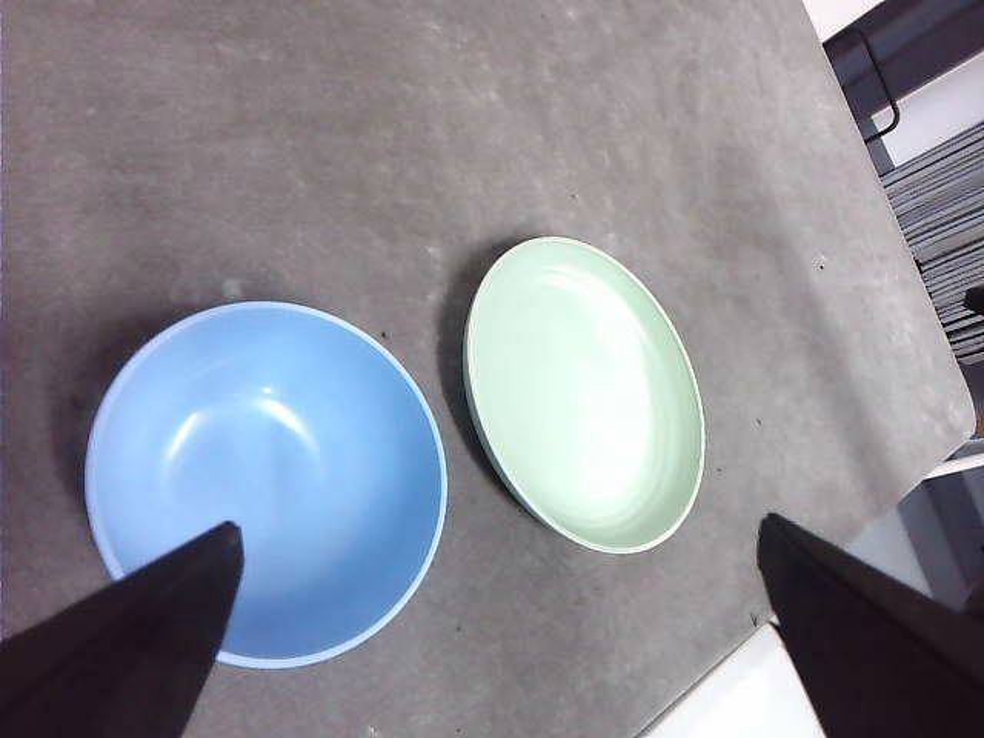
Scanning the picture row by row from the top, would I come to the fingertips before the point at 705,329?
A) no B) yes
A
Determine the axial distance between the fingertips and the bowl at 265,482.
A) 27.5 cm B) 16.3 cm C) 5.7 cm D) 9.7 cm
B
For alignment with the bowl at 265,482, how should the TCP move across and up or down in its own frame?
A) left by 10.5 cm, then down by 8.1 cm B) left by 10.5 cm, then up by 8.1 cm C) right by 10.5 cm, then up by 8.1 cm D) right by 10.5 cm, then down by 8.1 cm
A
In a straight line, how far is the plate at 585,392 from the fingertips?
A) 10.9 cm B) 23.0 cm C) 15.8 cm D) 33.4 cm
D
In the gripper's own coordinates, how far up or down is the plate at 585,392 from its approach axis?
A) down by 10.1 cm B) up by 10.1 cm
A
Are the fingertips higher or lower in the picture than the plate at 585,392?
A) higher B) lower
B
